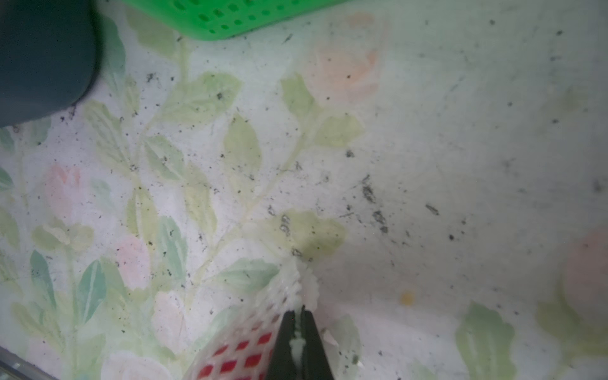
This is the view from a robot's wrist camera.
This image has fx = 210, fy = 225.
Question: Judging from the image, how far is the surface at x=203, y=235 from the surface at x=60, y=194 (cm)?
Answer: Around 12.7 centimeters.

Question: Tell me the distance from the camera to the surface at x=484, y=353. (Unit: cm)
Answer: Around 11.9 centimeters.

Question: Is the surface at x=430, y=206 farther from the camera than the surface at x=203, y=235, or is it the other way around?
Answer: The surface at x=203, y=235.

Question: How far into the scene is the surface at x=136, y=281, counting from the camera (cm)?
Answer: Around 16.1 centimeters.

